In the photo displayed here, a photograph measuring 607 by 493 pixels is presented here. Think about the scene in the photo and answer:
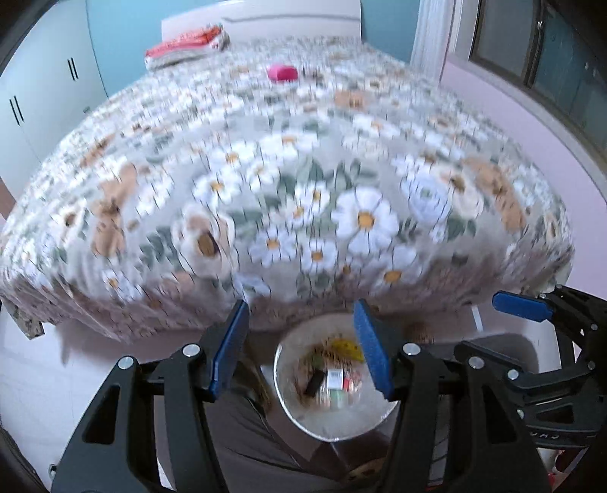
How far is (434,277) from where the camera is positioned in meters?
0.268

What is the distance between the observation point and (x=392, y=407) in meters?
0.317

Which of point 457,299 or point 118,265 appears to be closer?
point 118,265

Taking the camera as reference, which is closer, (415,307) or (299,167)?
(299,167)

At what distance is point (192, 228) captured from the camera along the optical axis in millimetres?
235

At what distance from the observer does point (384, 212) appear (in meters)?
0.239

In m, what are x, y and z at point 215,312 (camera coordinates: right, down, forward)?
(-0.117, 0.087, 0.294)

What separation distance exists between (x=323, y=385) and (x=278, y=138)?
59.9 cm

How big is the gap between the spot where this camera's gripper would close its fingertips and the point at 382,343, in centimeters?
5.6

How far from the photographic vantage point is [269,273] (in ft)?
0.818

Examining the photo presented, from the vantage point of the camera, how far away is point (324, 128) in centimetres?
31.2

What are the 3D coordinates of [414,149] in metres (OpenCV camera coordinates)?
(0.165, -0.144, 0.287)

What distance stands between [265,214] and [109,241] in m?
0.222

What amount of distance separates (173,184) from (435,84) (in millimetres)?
955

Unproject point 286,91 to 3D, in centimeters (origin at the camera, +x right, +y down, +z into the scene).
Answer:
(-3.3, -36.3, 44.9)

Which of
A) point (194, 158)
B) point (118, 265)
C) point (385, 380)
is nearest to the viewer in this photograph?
point (385, 380)

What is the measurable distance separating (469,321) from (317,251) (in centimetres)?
80.5

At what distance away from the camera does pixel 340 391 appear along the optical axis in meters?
0.528

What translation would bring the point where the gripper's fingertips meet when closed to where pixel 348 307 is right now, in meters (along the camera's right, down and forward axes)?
(0.067, 0.048, 0.185)

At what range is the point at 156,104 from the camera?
484 millimetres

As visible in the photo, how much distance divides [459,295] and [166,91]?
1012 millimetres

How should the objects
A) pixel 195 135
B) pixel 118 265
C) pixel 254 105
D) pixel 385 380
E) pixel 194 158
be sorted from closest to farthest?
pixel 385 380 < pixel 118 265 < pixel 194 158 < pixel 195 135 < pixel 254 105

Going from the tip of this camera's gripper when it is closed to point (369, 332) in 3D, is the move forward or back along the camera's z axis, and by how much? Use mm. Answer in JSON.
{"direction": "back", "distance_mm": 32}

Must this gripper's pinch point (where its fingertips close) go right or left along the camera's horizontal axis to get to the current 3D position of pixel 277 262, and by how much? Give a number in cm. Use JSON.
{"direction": "left", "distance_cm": 2.5}

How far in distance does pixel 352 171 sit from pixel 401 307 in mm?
235

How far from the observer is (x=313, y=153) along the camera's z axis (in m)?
0.272
